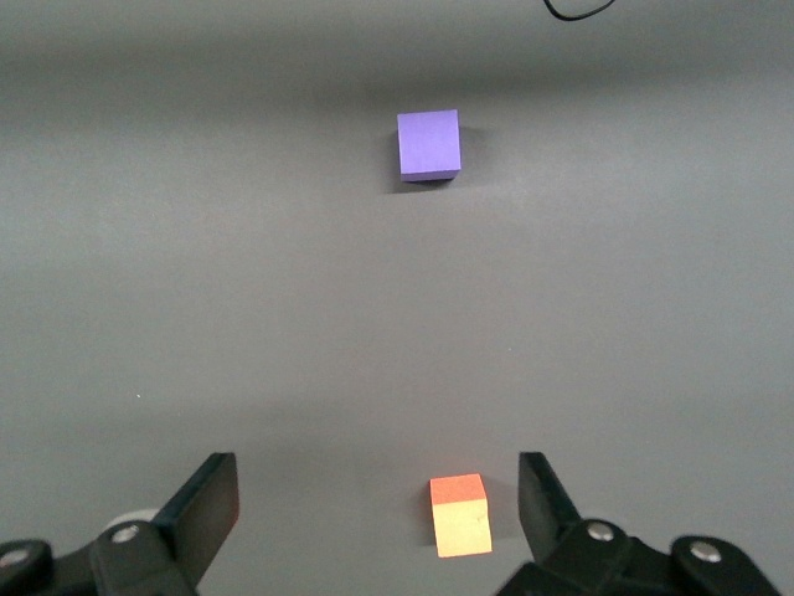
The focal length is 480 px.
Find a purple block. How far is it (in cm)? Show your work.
Location: (429, 144)
Endpoints: (399, 148), (459, 144)
Size in pixels = √((459 - 399)² + (148 - 144)²) = 60 px
Real size ≈ 6.2 cm
Distance from the camera = focal length · real size / size in pixels = 480 · 6.2 / 60 = 49.6 cm
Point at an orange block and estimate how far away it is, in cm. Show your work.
Location: (459, 514)
Endpoints: (432, 519), (488, 512)
Size in pixels = √((488 - 432)² + (519 - 512)²) = 56 px
Real size ≈ 6.3 cm
Distance from the camera = focal length · real size / size in pixels = 480 · 6.3 / 56 = 54.0 cm
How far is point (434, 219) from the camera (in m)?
0.553
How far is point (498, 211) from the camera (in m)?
0.550
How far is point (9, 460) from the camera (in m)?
0.591
